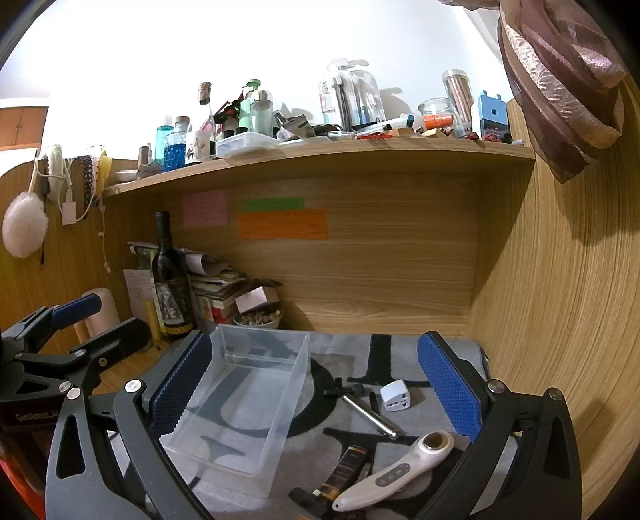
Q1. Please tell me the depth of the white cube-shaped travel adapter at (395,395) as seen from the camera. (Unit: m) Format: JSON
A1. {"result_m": 0.285}

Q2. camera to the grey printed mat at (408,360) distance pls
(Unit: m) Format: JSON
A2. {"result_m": 0.399}

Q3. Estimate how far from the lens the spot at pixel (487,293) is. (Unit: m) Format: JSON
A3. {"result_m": 0.362}

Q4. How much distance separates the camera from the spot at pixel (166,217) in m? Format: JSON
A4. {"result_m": 0.401}

